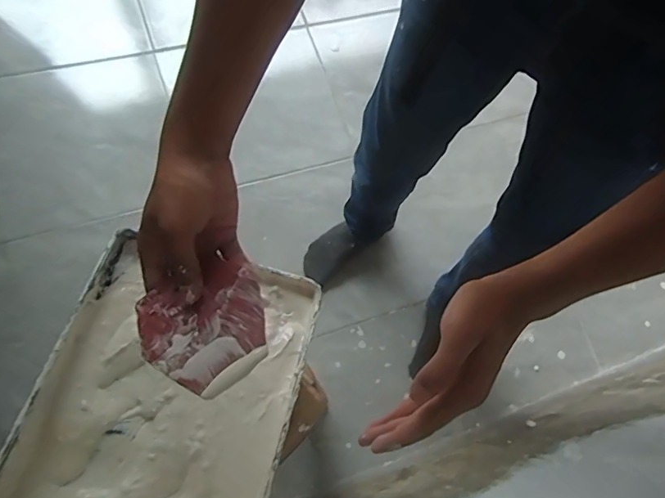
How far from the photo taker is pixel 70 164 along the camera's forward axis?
1107 mm

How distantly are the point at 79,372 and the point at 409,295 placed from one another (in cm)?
72.1

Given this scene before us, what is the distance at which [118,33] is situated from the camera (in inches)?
63.87

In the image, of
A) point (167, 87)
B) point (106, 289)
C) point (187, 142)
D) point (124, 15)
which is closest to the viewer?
point (187, 142)

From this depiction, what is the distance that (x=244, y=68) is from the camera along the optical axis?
1.280 ft

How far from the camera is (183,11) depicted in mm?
1295

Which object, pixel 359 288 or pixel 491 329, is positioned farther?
pixel 359 288

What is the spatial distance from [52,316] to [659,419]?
1082 mm

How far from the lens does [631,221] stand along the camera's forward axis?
31.2 centimetres

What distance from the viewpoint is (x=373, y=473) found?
99.3 centimetres

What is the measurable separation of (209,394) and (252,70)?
0.824 feet

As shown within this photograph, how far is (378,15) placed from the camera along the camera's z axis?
4.718 feet

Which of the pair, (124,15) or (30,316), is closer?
(30,316)

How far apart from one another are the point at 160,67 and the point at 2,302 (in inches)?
25.42

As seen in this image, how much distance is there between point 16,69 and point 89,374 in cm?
90.3

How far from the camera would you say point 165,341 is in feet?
1.251

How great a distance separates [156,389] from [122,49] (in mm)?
1410

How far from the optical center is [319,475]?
1011 mm

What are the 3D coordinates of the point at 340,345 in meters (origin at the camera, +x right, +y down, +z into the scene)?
(0.020, 0.216, 1.090)

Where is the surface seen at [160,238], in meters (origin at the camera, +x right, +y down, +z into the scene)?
(-0.130, -0.008, 0.382)

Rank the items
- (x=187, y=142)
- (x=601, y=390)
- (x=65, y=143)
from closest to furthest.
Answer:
(x=187, y=142) → (x=601, y=390) → (x=65, y=143)

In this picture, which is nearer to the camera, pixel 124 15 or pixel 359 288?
pixel 359 288

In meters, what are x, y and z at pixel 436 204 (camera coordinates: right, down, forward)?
(0.258, -0.111, 1.194)
